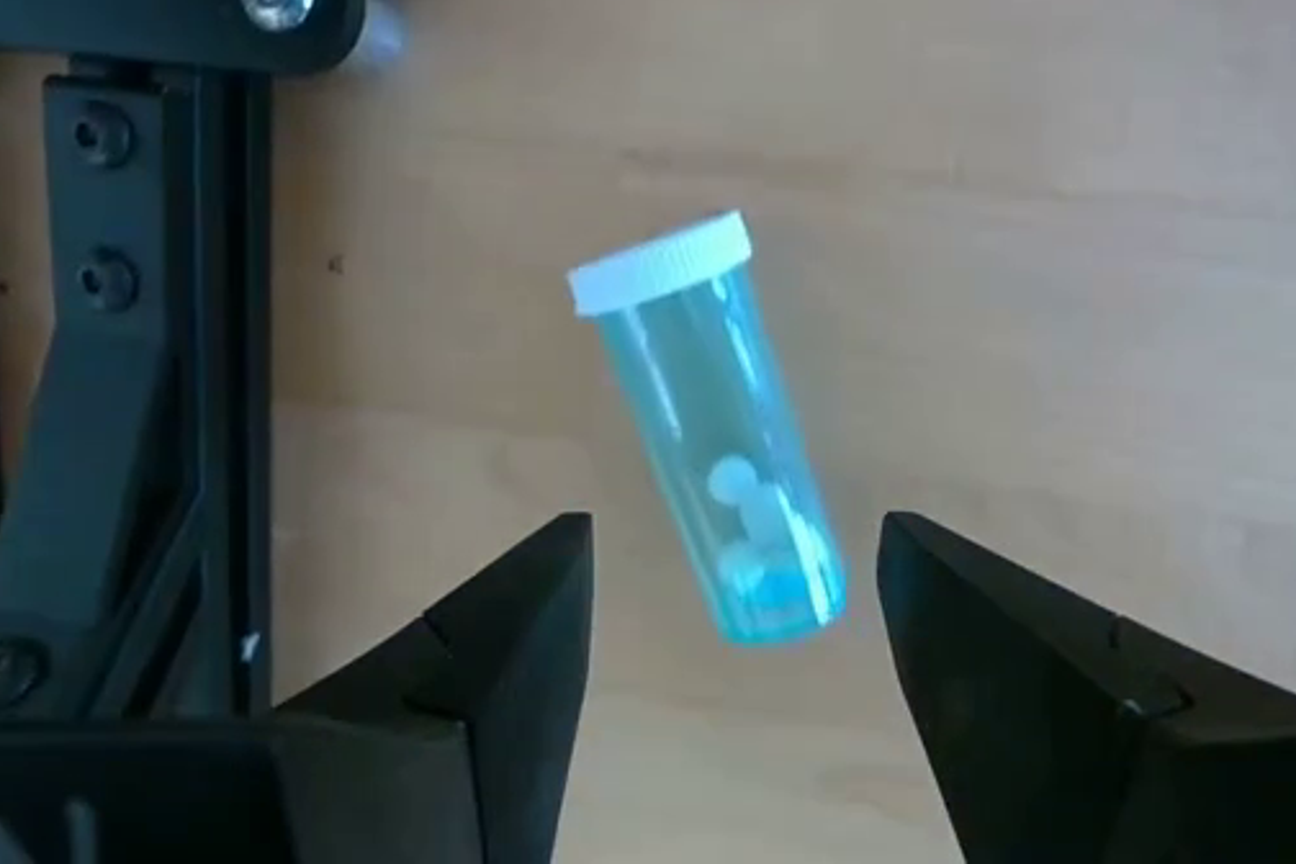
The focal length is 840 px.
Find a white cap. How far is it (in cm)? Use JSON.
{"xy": [695, 255], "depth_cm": 11.9}
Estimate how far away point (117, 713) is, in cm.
12.0
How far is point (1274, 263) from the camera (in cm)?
12.7
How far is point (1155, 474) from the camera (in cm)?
13.5
